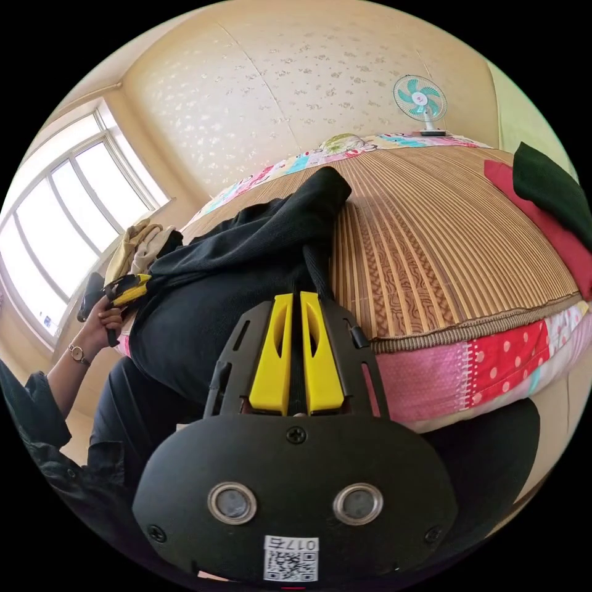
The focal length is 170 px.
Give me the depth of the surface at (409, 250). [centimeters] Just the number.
18.4
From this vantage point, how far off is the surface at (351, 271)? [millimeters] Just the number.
203
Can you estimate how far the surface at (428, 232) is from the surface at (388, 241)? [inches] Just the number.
2.5
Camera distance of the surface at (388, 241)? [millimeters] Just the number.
209
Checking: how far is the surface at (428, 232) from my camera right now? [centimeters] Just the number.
18.8
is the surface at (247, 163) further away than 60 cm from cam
Yep.
